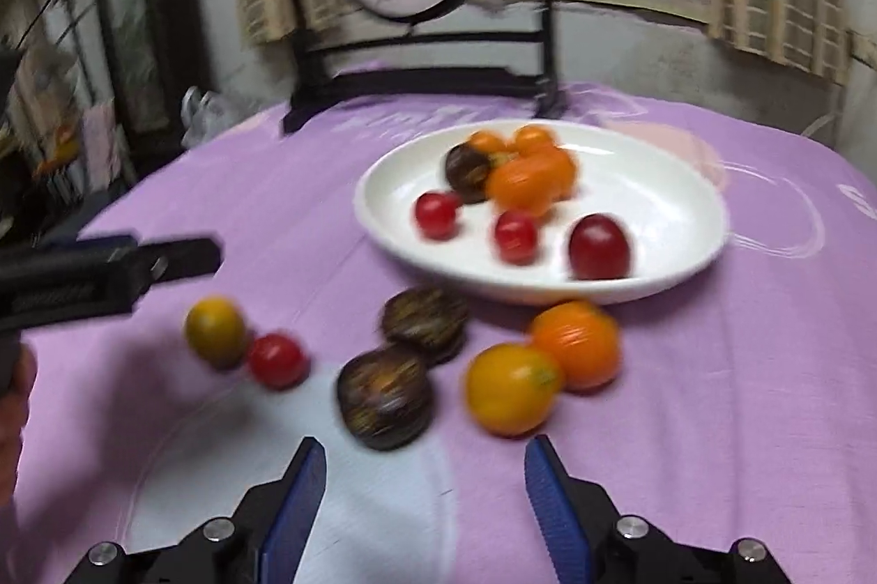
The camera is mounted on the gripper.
### To move the orange @ [576, 335] closer to the middle of the picture, which way would it have to go, left or right?
left

### Which side, right or left, should the arm veer to deliberately nudge the orange @ [576, 335]?
right

